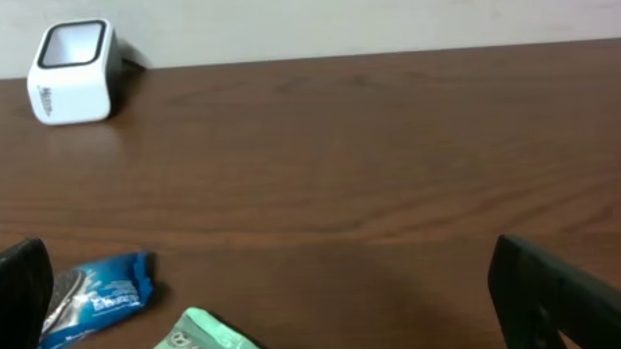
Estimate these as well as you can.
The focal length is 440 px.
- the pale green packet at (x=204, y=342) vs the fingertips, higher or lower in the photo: lower
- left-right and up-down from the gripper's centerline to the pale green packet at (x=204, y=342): left 0.034 m, then down 0.145 m
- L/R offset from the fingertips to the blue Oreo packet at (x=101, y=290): left 0.100 m
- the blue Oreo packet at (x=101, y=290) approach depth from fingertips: 0.126 m
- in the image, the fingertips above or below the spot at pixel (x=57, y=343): above
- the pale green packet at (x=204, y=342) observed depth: 0.245 m
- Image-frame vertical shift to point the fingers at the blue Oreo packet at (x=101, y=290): down
